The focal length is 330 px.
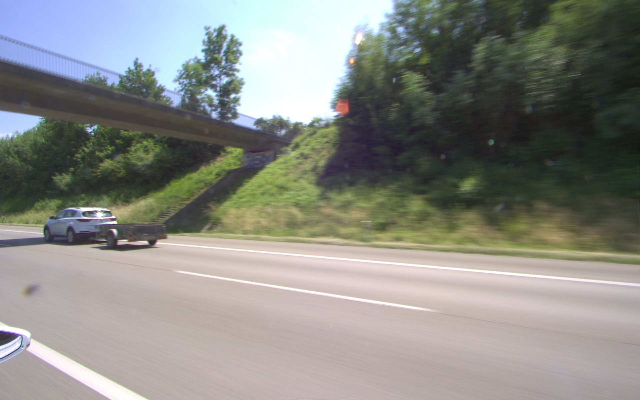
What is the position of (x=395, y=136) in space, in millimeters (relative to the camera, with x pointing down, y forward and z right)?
(-4796, 23375, 5379)

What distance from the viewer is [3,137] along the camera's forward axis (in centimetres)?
6402

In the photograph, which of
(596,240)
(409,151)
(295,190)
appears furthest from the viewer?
(295,190)

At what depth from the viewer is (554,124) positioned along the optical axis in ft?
61.2

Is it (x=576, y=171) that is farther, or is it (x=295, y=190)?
(x=295, y=190)

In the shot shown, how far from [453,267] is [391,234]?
6784mm

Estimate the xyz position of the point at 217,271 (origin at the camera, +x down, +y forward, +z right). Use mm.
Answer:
(1559, 8079, -2542)

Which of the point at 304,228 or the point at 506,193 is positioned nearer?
the point at 506,193

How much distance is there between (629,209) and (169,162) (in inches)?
1495

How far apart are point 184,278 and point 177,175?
1249 inches

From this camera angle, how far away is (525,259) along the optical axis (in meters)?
10.3

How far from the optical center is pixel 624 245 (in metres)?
11.4

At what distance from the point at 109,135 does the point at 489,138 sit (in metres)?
53.3

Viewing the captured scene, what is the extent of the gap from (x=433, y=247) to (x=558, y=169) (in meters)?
8.12

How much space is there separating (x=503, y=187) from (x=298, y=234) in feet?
35.0

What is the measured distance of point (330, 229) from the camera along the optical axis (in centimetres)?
1743

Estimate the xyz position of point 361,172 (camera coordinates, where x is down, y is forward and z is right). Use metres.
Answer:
(-2.23, 22.48, 2.81)

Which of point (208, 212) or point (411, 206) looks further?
point (208, 212)

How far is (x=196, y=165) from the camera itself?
1519 inches

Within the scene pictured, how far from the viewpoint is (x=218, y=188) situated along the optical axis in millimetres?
30288

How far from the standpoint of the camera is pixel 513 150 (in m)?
18.3

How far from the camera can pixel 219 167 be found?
113 feet

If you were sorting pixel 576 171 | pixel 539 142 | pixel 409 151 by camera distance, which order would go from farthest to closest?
pixel 409 151
pixel 539 142
pixel 576 171
